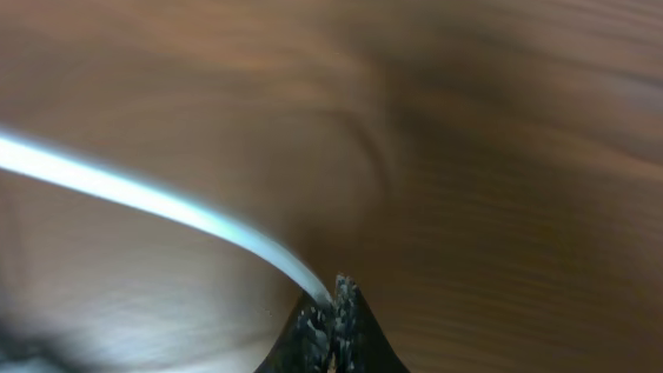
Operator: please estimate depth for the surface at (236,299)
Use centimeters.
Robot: 13.3 centimeters
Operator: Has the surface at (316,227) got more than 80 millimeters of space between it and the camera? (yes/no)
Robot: yes
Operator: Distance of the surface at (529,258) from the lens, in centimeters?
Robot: 14.9 centimeters
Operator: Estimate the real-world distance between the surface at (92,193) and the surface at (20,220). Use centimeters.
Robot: 2.5 centimeters
